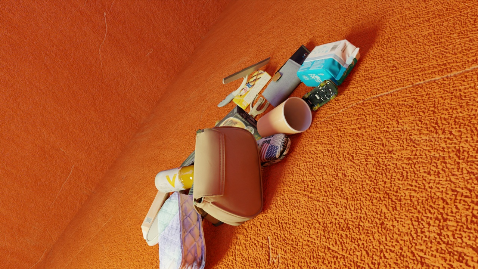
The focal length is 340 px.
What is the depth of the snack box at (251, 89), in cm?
113.9
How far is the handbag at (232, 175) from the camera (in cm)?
70.8
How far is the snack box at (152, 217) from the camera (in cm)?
106.2
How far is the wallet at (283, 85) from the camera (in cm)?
94.3
